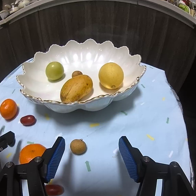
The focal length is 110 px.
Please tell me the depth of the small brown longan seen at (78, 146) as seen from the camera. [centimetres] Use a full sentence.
The z-distance from the camera to the small brown longan seen at (78, 146) is 13.9 centimetres.
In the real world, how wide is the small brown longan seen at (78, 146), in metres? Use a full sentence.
The real width of the small brown longan seen at (78, 146) is roughly 0.024 metres.
